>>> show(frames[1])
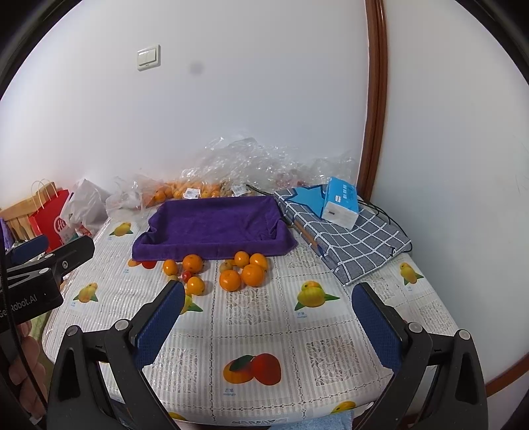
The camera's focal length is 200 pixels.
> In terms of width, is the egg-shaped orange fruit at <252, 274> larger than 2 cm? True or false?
true
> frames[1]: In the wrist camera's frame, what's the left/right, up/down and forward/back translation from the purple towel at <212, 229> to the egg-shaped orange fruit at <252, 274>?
11.5 cm to the right / 7.7 cm down / 14.8 cm back
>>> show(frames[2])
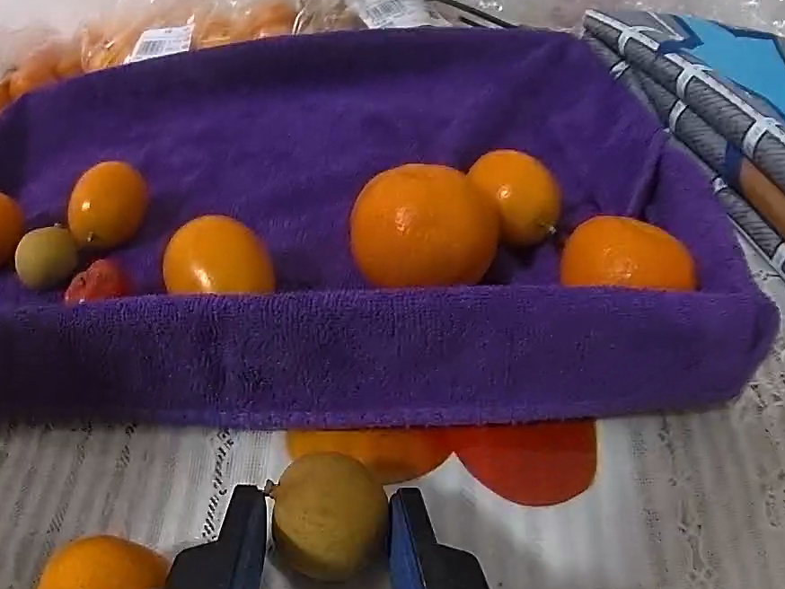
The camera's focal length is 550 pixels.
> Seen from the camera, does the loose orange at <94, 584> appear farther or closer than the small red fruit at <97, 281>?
closer
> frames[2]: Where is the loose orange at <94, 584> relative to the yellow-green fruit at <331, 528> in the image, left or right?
left
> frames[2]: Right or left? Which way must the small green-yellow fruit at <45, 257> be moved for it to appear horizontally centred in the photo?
right
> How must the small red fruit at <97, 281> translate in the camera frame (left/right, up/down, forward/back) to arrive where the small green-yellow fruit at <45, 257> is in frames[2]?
3.3 cm to the left / 1.4 cm up / 2.4 cm forward
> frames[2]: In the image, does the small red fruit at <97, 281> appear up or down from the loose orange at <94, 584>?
up
